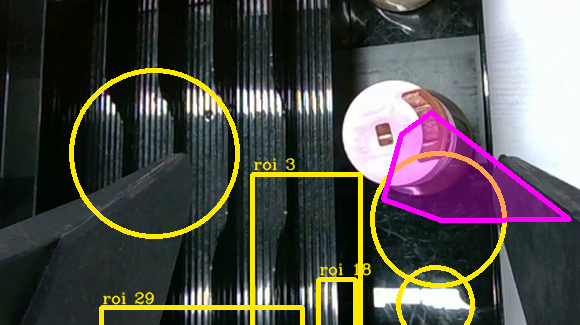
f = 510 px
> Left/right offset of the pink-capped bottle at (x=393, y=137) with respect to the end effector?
Approximately 0.023 metres to the right.
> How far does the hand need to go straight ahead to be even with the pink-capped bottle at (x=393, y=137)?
About 0.048 metres, forward only.
